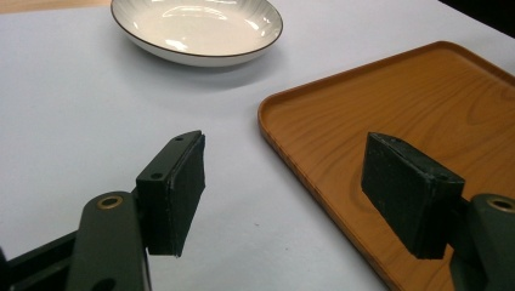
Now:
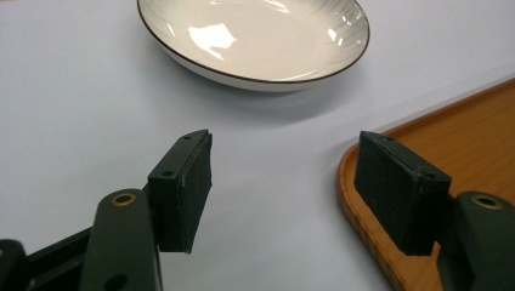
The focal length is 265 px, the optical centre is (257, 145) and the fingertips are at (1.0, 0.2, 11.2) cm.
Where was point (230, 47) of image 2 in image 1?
[184, 40]
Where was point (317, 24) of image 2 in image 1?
[248, 24]
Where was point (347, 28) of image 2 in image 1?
[268, 25]
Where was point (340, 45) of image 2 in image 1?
[264, 35]
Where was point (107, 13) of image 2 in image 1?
[86, 21]
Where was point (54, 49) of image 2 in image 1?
[46, 46]
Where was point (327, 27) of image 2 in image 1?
[255, 25]
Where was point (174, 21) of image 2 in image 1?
[139, 22]
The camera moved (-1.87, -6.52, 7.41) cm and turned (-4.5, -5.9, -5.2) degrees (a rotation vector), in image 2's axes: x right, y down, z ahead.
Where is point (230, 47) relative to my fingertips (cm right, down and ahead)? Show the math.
Match in image 1: (184, 40)
Lens distortion: small
Corrected for the turn = (184, 40) rotated by (4.5, 5.9, 5.2) degrees = (221, 13)
Disparity in y = 13 − 47 = -34 px
Pixels from centre = 13 − 145 = -132 px
Depth = (focal length × move down − pixels from centre × move ahead) ÷ disparity = (265 × (-6.52) − (-132) × 7.41) ÷ (-34) = (-1727.8 − (-978.12)) ÷ (-34) = -749.68 ÷ (-34) = 22.0 cm
Right of the camera = (x − centre x) × depth ÷ focal length = (230 − 257) × 22.0 ÷ 265 = -2.2 cm
Down from the camera = (y − centre y) × depth ÷ focal length = (47 − 145) × 22.0 ÷ 265 = -8.1 cm
From the fingertips = (right, down, depth) − fingertips = (-2.2, -8.1, 22.0) − (1.0, 0.2, 11.2) = (-3.2, -8.3, 10.8) cm
Between the fingers? no
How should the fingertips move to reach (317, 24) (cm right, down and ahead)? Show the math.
Match in image 1: (248, 24)
Lens distortion: small
Corrected for the turn = (248, 24) rotated by (4.5, 5.9, 5.2) degrees = (288, -2)
Disparity in x = 288 − 317 = -29 px
Pixels from centre = 288 − 257 = 31 px
Depth = (focal length × move right − pixels from centre × move ahead) ÷ disparity = (265 × (-1.87) − 31 × 7.41) ÷ (-29) = (-495.55 − 229.71) ÷ (-29) = -725.26 ÷ (-29) = 25.0 cm
Right of the camera = (x − centre x) × depth ÷ focal length = (317 − 257) × 25.0 ÷ 265 = 5.7 cm
Down from the camera = (y − centre y) × depth ÷ focal length = (24 − 145) × 25.0 ÷ 265 = -11.4 cm
From the fingertips = (right, down, depth) − fingertips = (5.7, -11.4, 25.0) − (1.0, 0.2, 11.2) = (4.7, -11.6, 13.8) cm
Between the fingers? no
